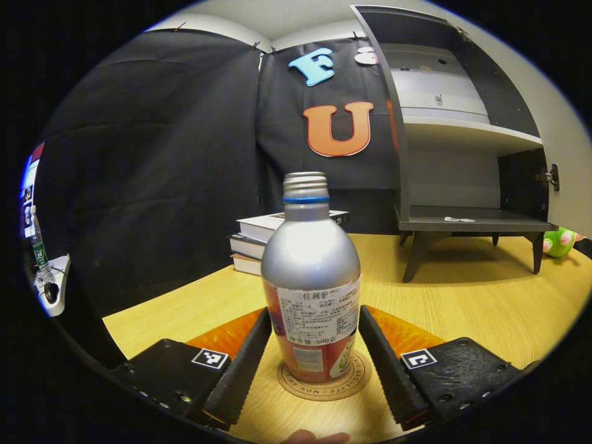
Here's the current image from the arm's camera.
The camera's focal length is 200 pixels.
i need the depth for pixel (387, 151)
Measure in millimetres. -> 608 millimetres.
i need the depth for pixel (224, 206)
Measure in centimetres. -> 77.4 centimetres.
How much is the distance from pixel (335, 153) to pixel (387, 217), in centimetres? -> 34.0 centimetres.
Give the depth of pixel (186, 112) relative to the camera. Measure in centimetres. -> 62.3 centimetres.
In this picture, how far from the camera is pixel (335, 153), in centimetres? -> 70.3 centimetres.
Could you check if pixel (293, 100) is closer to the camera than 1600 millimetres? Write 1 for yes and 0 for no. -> 1
